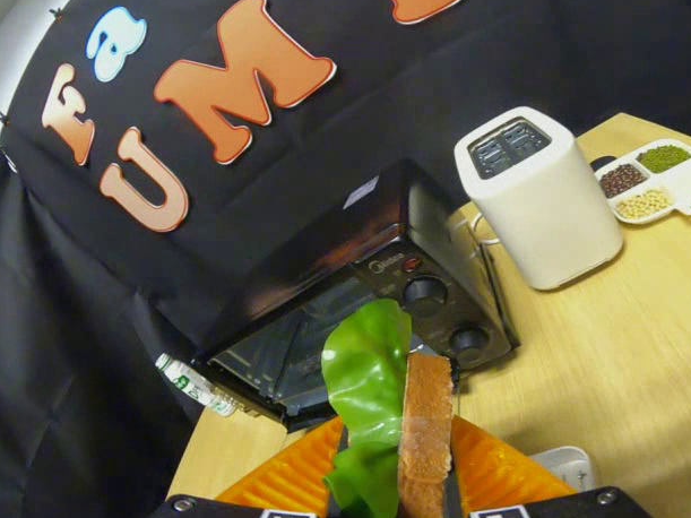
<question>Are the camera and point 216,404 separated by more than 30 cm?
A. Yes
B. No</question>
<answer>A. Yes</answer>
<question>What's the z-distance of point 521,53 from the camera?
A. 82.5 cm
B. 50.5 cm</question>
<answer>B. 50.5 cm</answer>
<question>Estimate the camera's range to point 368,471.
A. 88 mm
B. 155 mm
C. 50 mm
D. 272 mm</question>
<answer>A. 88 mm</answer>
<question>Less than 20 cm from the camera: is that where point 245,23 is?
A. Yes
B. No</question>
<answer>B. No</answer>
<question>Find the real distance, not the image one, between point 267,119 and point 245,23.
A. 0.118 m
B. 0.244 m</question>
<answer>B. 0.244 m</answer>
